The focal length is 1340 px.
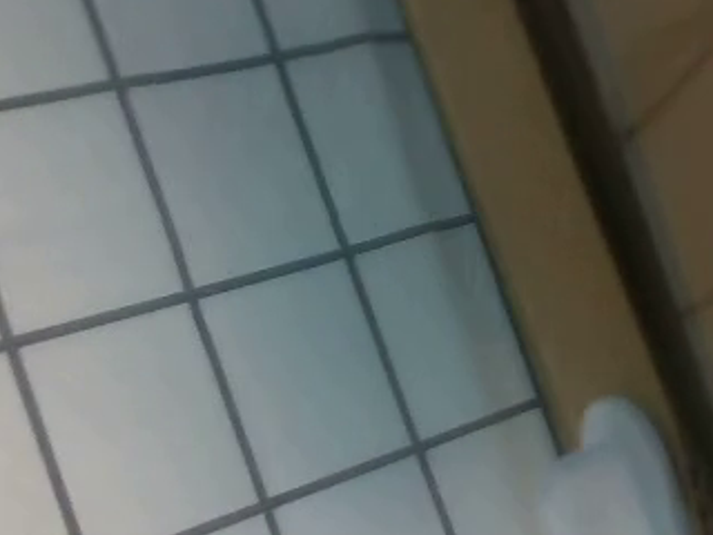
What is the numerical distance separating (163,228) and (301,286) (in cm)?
3.4

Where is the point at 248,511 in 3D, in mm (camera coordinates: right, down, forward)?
(-24, 53, 292)

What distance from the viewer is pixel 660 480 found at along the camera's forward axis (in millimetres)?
290

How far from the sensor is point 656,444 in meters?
0.291

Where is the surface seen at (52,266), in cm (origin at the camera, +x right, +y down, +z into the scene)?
(-6.4, 0.0, 29.0)

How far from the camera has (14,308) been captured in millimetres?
284

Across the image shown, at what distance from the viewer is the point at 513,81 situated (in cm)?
30.3

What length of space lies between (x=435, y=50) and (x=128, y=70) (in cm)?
7.0

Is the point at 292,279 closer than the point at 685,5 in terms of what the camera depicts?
No

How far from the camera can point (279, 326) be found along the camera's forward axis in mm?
309

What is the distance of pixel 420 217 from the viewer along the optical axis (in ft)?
1.097

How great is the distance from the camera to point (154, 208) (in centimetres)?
30.5

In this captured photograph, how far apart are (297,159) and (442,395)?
0.066m

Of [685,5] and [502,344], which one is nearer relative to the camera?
[685,5]

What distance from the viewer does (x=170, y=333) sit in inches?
11.71

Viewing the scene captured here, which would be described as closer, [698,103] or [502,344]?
[698,103]

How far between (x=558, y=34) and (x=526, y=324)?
7.0 centimetres

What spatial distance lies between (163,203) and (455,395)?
0.270 ft

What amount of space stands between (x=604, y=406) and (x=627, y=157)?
0.058 m

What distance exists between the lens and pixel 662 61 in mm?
267

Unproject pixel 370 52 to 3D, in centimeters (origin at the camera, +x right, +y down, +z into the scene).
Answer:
(0.4, -5.4, 34.3)
